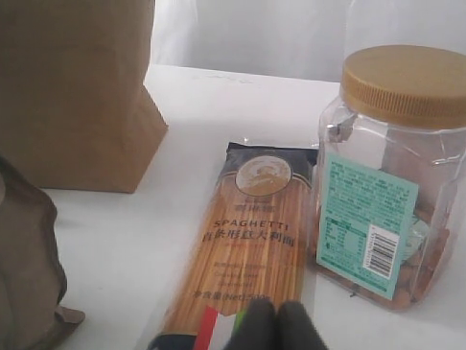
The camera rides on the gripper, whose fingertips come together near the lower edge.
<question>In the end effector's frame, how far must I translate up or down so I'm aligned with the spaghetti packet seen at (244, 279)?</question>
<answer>8.9 centimeters down</answer>
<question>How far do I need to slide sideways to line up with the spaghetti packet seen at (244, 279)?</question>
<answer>2.0 centimeters to the left</answer>
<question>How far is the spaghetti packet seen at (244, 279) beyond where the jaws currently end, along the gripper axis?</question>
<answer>19.0 centimeters</answer>
